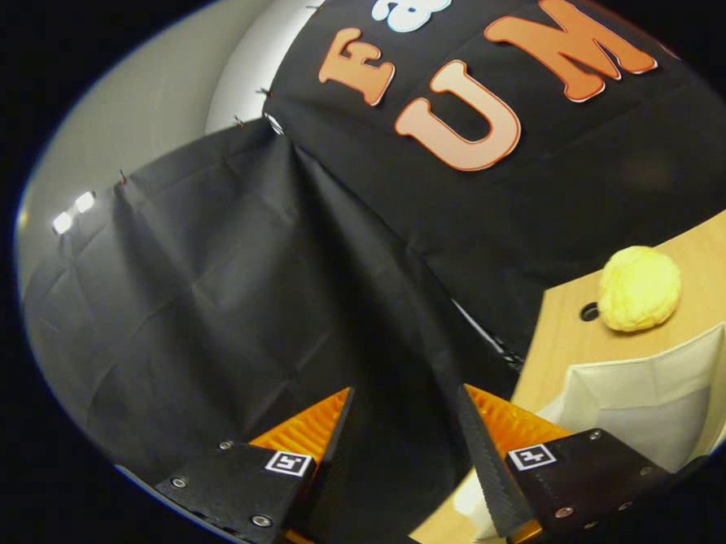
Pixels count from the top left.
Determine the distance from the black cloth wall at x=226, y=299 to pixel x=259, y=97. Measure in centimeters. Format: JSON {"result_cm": 122}
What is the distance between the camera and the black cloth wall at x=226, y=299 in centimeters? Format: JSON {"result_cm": 63}
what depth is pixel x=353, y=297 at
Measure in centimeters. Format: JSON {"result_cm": 73}
